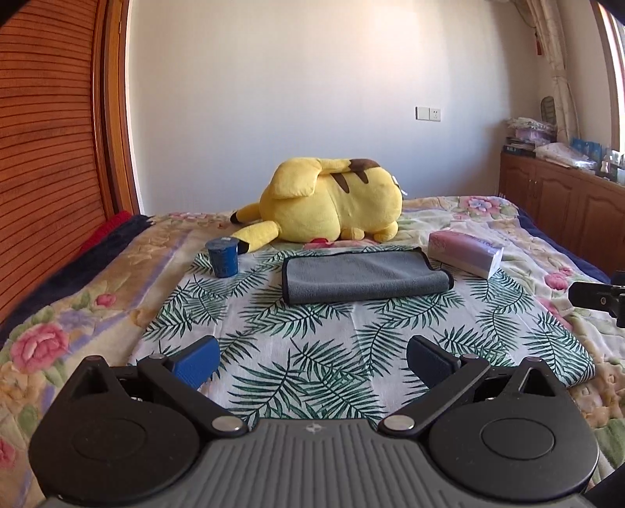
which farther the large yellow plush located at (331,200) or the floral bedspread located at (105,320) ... large yellow plush
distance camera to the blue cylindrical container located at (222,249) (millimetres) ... 527
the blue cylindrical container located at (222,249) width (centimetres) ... 5.5
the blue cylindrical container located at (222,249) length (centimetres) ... 8.0
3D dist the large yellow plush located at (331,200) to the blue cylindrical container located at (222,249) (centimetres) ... 33.0
